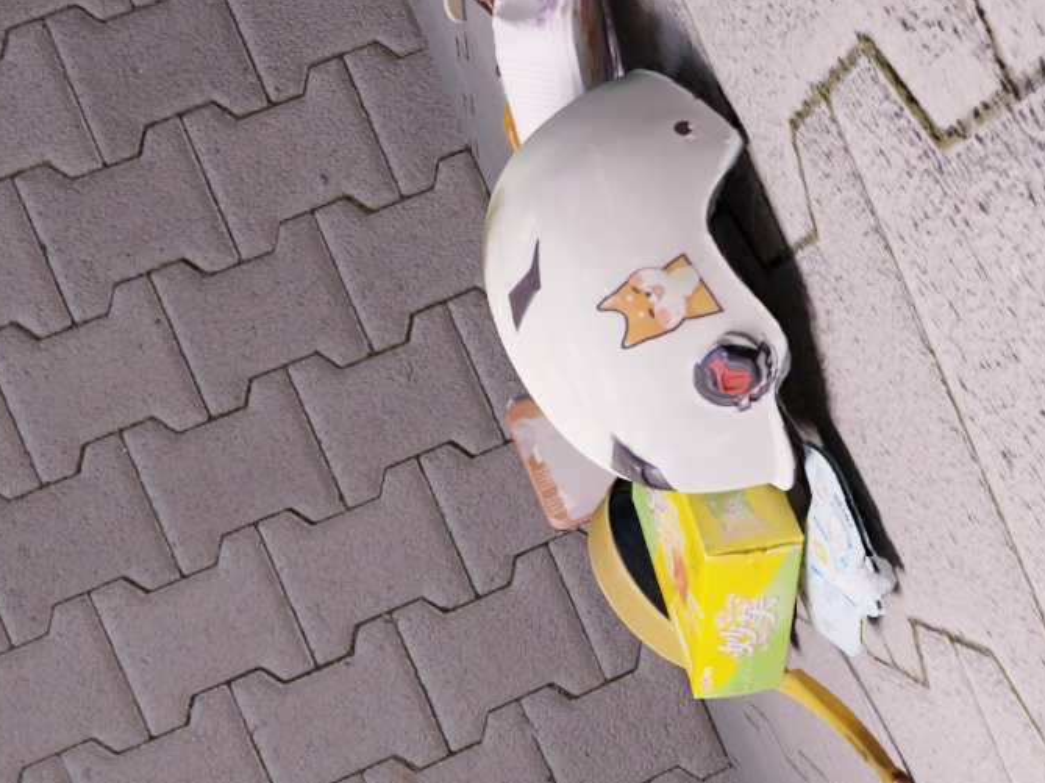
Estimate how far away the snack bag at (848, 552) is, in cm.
93.7
